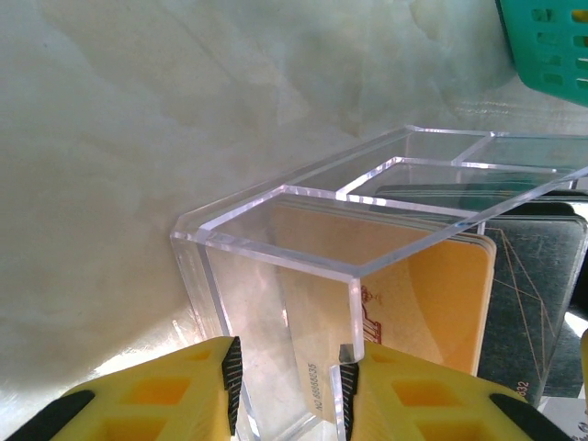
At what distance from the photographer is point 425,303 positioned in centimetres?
8.4

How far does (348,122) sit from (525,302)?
7.2 cm

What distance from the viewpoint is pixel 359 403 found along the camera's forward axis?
76mm

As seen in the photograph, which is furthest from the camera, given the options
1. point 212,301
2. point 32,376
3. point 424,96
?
point 424,96

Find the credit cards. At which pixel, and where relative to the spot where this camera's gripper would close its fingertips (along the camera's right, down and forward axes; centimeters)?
(431,294), offset (3.2, -1.8, -1.2)

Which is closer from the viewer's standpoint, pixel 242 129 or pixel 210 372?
pixel 210 372

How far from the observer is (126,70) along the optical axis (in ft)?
0.24

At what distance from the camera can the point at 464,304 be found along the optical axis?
0.08 metres

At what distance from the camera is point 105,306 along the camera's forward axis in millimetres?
86

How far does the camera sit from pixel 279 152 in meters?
0.10

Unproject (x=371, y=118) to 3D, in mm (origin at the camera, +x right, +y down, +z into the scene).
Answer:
(28, -35, 121)

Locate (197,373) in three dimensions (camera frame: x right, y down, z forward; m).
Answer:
(-0.018, 0.029, 0.070)

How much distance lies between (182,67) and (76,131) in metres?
0.03

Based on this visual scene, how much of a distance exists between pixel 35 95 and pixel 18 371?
5.9 cm

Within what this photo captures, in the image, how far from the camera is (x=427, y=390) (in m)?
0.07

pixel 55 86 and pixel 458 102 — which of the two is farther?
pixel 458 102

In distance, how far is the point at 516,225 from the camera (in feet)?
0.28

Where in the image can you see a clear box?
(276, 239)

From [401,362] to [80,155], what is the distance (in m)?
0.08
